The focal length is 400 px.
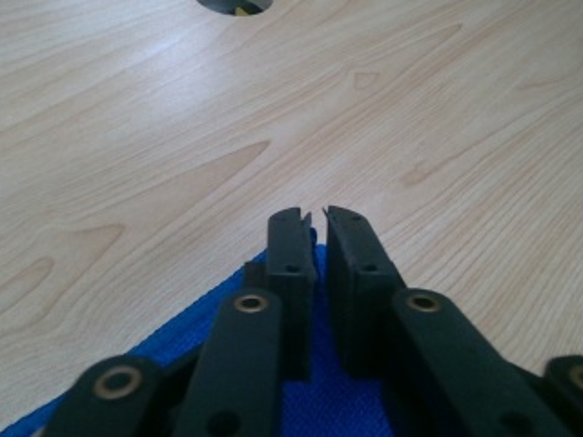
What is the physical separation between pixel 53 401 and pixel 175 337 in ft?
0.141

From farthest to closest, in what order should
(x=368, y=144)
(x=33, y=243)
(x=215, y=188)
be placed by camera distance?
1. (x=368, y=144)
2. (x=215, y=188)
3. (x=33, y=243)

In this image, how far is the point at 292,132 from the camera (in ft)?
0.599

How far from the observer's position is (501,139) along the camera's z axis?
0.209 metres

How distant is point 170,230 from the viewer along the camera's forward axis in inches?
5.67

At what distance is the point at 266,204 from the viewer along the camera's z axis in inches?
6.23

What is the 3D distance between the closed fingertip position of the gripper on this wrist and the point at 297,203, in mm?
50

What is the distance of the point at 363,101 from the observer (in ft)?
0.667

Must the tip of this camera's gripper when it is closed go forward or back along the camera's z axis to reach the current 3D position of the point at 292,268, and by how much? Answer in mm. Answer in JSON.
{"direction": "back", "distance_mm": 31}

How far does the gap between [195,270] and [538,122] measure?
0.202m

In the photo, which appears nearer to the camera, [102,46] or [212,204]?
[212,204]

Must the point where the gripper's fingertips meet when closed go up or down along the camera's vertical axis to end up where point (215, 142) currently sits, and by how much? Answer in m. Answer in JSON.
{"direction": "up", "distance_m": 0.040}

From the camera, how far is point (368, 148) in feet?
0.611

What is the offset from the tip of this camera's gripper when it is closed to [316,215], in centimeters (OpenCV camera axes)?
(0.5, -0.9, 4.7)

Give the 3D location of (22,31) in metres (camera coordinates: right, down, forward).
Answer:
(-0.130, -0.090, 0.184)

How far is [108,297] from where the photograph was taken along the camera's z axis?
12.7cm

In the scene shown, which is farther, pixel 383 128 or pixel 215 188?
pixel 383 128

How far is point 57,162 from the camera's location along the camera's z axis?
14.9 centimetres

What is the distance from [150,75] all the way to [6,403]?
143 mm

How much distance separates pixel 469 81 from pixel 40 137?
222 mm

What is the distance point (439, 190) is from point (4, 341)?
174mm

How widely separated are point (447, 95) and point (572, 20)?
0.531 ft

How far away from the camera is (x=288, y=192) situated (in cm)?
16.4

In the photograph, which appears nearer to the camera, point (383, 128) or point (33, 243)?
point (33, 243)

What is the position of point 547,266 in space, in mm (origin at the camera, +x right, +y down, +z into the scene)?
(107, 20, 170)

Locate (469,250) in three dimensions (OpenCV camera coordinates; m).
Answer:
(0.073, 0.013, 0.166)

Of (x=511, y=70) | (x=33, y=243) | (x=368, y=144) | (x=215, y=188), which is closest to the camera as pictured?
(x=33, y=243)
